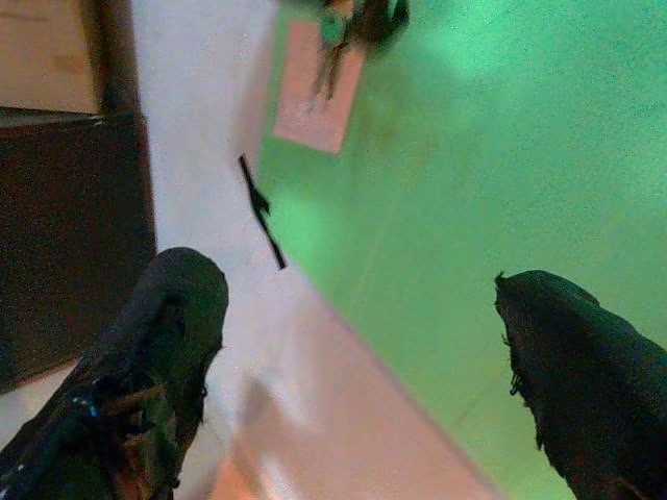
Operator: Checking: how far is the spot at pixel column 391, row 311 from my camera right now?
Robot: Roughly 0.325 meters.
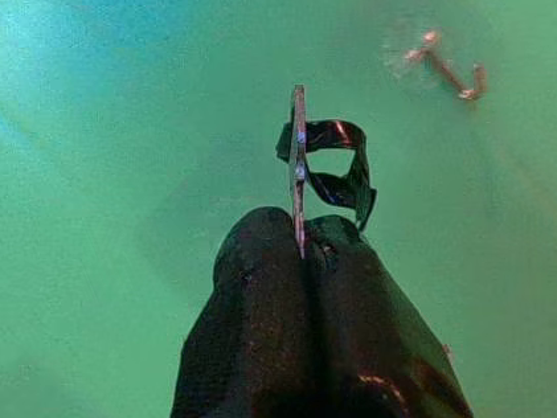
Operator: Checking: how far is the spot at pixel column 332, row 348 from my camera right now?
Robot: Roughly 0.066 meters.
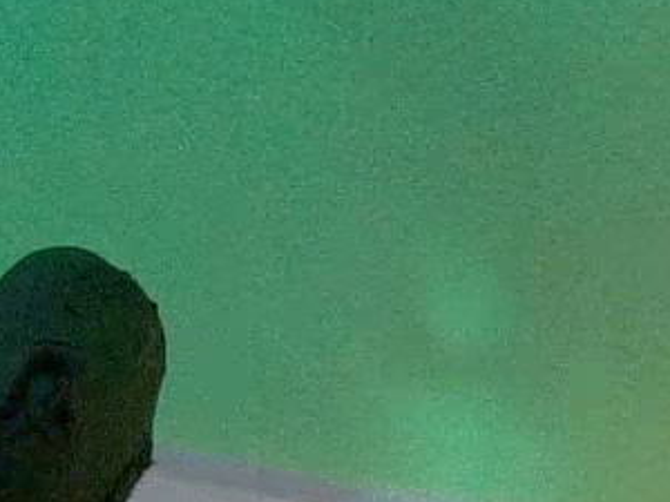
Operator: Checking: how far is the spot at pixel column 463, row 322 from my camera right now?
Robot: Roughly 0.248 meters.
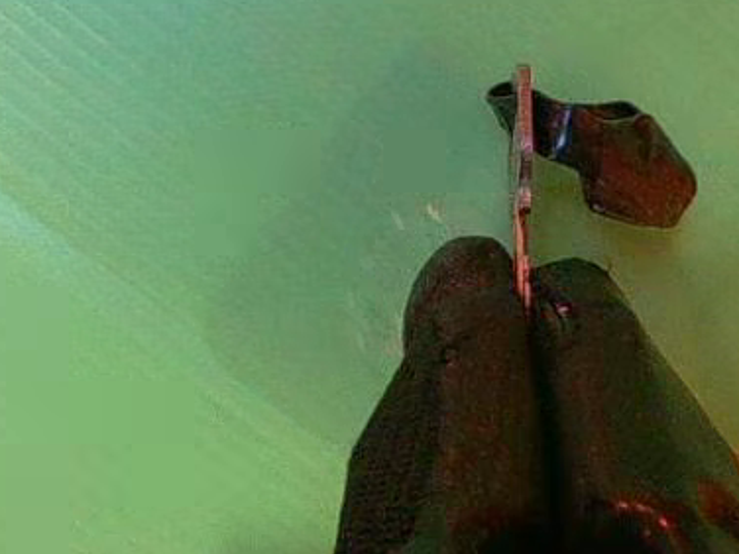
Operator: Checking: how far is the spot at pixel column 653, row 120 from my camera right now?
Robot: Roughly 0.099 meters.
